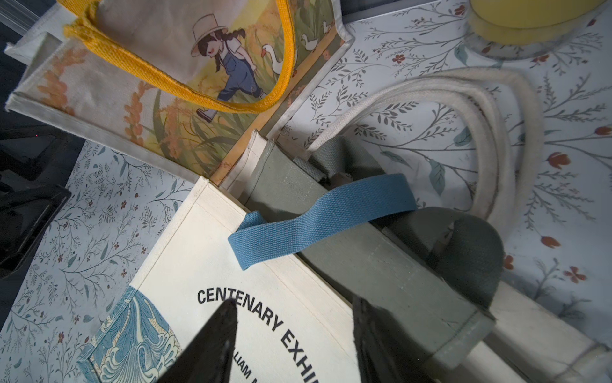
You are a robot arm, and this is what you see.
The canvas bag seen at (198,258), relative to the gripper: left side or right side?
Left
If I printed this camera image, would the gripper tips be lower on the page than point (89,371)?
No
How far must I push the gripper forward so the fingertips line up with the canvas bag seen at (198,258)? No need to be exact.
13 cm
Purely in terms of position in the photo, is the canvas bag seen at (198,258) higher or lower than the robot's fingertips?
Higher
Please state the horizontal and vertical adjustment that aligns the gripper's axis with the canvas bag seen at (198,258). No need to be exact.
Left 12 cm; down 9 cm
